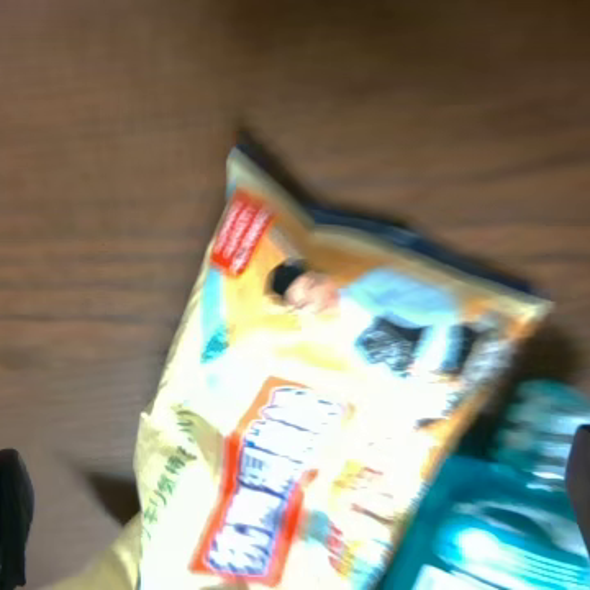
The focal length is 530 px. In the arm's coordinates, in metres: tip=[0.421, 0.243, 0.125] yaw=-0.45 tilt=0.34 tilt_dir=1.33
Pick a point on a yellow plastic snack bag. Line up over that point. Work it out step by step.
Yellow plastic snack bag: pixel (348, 338)
Spot straight below the gripper: (303, 369)
Offset right in the picture ≈ 0.015 m
Offset up in the picture ≈ 0.011 m
Picture right, in the arm's axes = (cos(yaw), sin(yaw)) = (cos(-0.45), sin(-0.45)) = (0.900, -0.435)
Picture up, in the arm's axes = (-sin(yaw), cos(yaw)) = (0.435, 0.900)
Move = offset right * picture right + offset up * picture up = 0.015 * (0.900, -0.435) + 0.011 * (0.435, 0.900) = (0.018, 0.003) m
Goal = tip + move = (0.421, 0.243) + (0.018, 0.003) = (0.439, 0.246) m
Length of the move = sqrt(0.018^2 + 0.003^2) = 0.018 m
Lined up before the move (within 0.02 m)? 0.018 < 0.02, so yes
